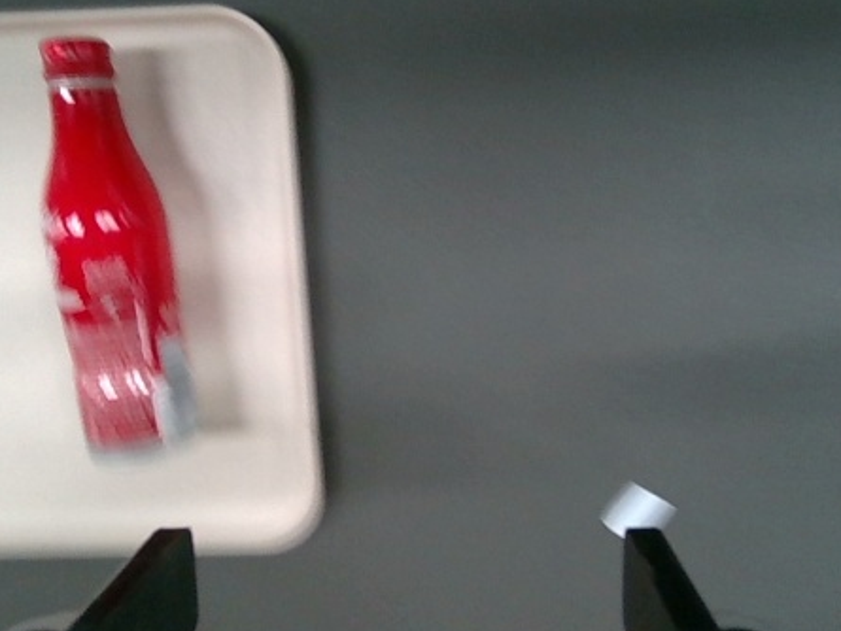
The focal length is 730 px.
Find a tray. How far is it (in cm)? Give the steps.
Position in the image: (278, 216)
Endpoints: (69, 12), (80, 556)
Size in pixels = √((80 - 69)² + (556 - 12)²) = 544 px
True size ≈ 28.4 cm
Depth = focal length × true size / size in pixels = 730 × 28.4 / 544 = 38.1 cm
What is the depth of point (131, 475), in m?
0.39
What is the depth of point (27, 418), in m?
0.38
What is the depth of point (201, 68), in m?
0.35
